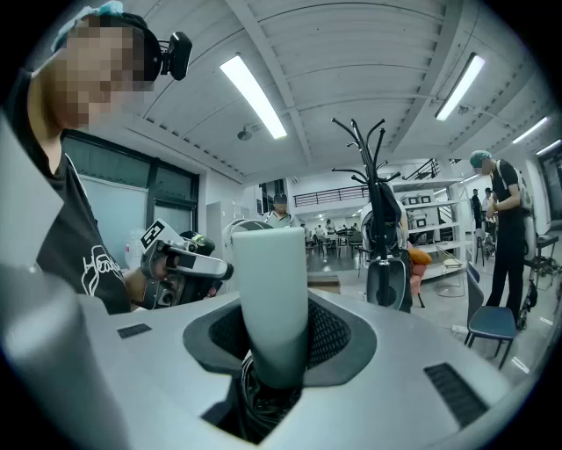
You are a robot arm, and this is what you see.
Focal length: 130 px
Subtracting the depth of the point at 238,329 from that of the point at 190,195 gives 2.37 meters.
Along the camera's viewing axis, the point at 330,288 is 2.26 meters out.
In this image, the depth of the point at 201,220 is roughly 2.37 meters.
The point at 223,163 appears at a camera distance of 2.75 meters.
From where the picture was taken, the point at 298,344 is about 0.07 meters away.
The direct distance between the point at 330,288 and the point at 236,196 works out to 3.00 meters.
The point at 236,196 is at a depth of 3.28 meters.
The 3D distance between the point at 238,329 and the point at 190,195 comes to 3.08 meters.
